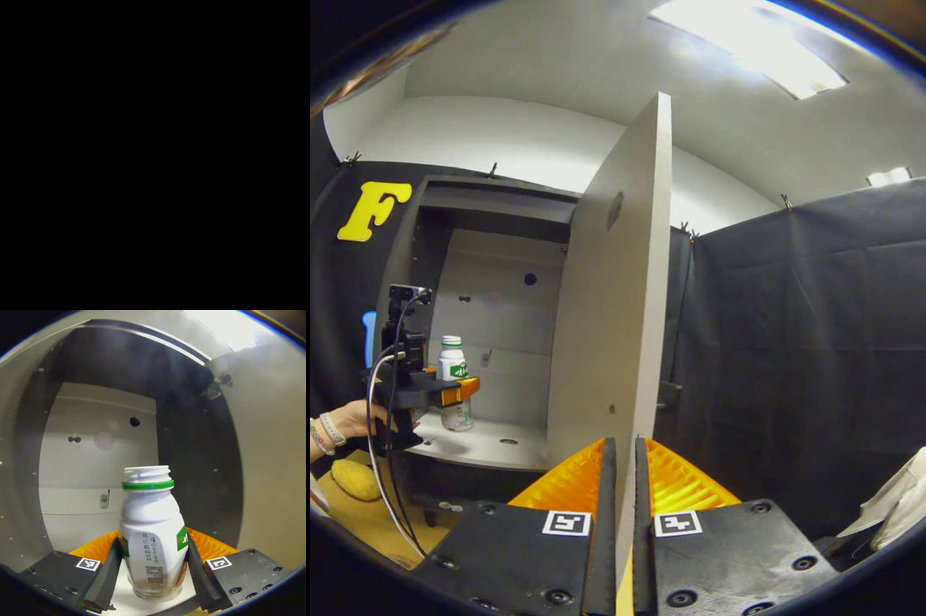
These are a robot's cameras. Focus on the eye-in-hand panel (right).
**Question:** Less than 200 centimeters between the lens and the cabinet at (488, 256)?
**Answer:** Yes

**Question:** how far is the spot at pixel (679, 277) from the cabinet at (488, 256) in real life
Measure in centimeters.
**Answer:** 87.6 centimeters

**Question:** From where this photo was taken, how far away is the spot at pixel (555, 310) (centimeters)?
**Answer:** 73.8 centimeters

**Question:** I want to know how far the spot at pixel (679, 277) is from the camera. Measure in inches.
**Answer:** 50.0 inches

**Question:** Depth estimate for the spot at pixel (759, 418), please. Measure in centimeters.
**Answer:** 80.2 centimeters

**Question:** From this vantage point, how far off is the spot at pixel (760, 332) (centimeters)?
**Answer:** 90.4 centimeters

